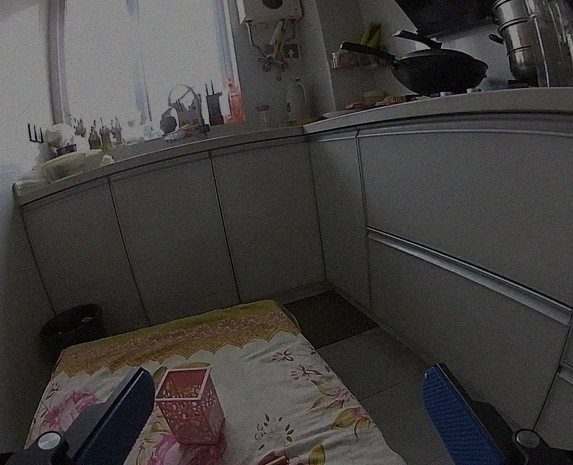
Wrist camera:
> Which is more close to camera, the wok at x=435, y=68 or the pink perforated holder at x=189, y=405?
The pink perforated holder
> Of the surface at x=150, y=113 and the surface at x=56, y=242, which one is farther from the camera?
The surface at x=150, y=113
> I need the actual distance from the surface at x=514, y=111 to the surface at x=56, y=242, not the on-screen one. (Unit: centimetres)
146.3 cm
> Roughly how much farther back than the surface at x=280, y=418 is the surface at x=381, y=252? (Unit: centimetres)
56.5 cm
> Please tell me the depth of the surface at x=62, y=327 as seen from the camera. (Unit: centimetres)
103.7 cm
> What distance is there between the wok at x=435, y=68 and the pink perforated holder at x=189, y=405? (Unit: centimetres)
103.7 cm
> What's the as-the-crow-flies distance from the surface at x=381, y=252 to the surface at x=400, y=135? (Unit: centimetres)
38.3 cm
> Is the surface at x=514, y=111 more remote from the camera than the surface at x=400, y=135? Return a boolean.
False
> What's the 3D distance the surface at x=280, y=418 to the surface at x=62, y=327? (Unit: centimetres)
103.2 cm
